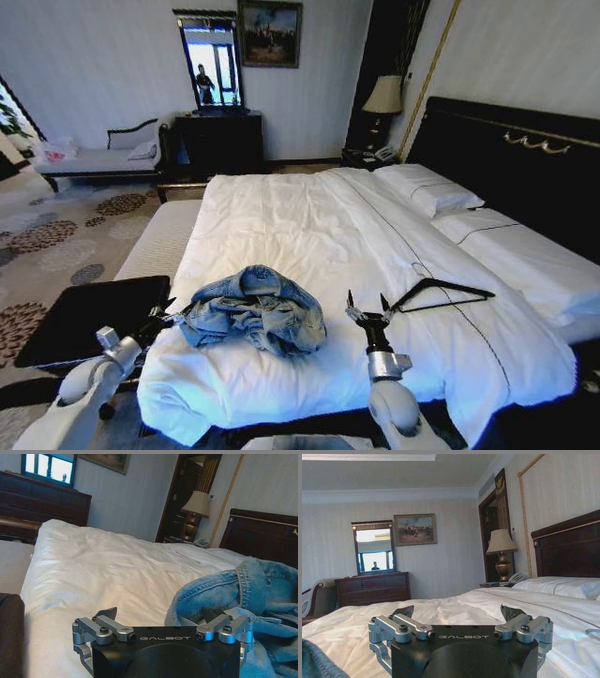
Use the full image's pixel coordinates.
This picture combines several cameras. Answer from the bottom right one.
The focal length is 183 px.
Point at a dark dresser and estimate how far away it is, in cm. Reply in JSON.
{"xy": [371, 589], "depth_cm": 296.3}
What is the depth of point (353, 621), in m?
1.044
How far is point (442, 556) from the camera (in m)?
3.673
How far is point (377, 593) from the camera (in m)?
2.975
